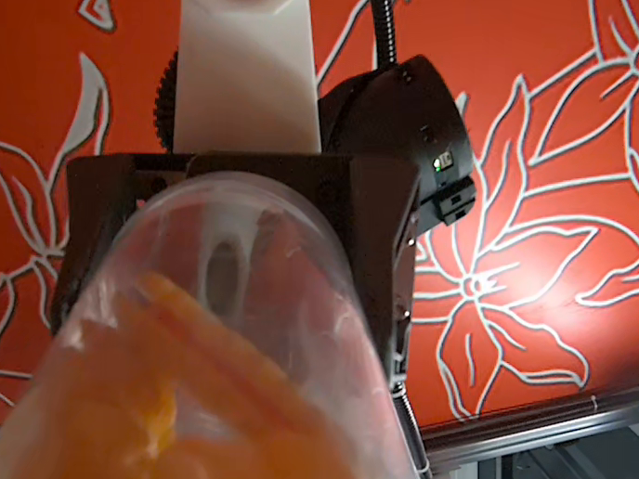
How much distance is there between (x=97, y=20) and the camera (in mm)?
609

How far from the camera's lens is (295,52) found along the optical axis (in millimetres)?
210

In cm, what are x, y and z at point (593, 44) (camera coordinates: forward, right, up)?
(74.3, 28.5, 19.2)

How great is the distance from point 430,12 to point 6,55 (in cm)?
43.2

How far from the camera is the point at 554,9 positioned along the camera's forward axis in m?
0.72

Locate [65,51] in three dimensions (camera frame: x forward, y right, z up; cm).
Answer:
(60.9, -25.6, 17.5)

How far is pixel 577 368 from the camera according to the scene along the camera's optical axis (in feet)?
2.92

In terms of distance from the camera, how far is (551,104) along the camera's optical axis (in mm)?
754

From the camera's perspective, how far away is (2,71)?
1.965 feet

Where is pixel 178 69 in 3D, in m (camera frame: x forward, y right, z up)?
(0.209, -0.048, 0.053)

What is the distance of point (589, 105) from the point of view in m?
0.77

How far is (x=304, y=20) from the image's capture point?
0.677ft

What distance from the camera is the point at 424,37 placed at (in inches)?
27.41

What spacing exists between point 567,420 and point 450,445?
16.0 cm
